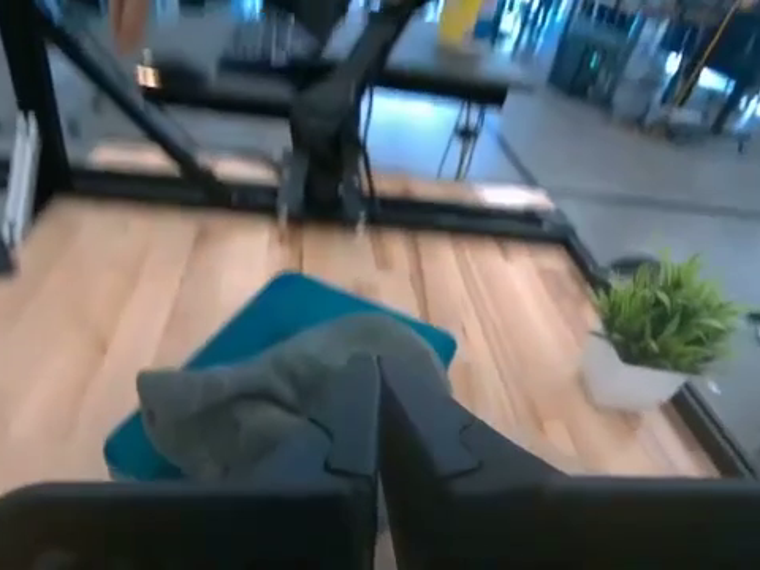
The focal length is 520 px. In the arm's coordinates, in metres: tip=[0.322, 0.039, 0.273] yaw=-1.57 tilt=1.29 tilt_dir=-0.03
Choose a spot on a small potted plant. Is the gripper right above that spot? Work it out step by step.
Small potted plant: at (668, 317)
Going straight down, the gripper lands: below the image
Offset right in the image ~ 0.305 m
Offset up in the image ~ 0.261 m
Image right, in the arm's axes = (cos(yaw), sin(yaw)) = (cos(-1.57), sin(-1.57)) = (0.001, -1.000)
Image up, in the arm's axes = (-sin(yaw), cos(yaw)) = (1.000, 0.001)
Move = offset right * image right + offset up * image up = 0.305 * (0.001, -1.000) + 0.261 * (1.000, 0.001) = (0.261, -0.305) m
Target = tip + move = (0.322, 0.039) + (0.261, -0.305) = (0.583, -0.266) m
Length of the move = sqrt(0.261**2 + (-0.305)**2) = 0.401 m
Lined up (within 0.02 m)? 0.401 >= 0.02, so no
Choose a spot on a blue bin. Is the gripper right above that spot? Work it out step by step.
Blue bin: at (295, 303)
Going straight down, the gripper lands: below the image
Offset right in the image ~ -0.015 m
Offset up in the image ~ 0.309 m
Image right, in the arm's axes = (cos(yaw), sin(yaw)) = (cos(-1.57), sin(-1.57)) = (0.001, -1.000)
Image up, in the arm's axes = (-sin(yaw), cos(yaw)) = (1.000, 0.001)
Move = offset right * image right + offset up * image up = -0.015 * (0.001, -1.000) + 0.309 * (1.000, 0.001) = (0.309, 0.015) m
Target = tip + move = (0.322, 0.039) + (0.309, 0.015) = (0.631, 0.054) m
Length of the move = sqrt(0.309**2 + 0.015**2) = 0.309 m
Lined up (within 0.02 m)? 0.309 >= 0.02, so no
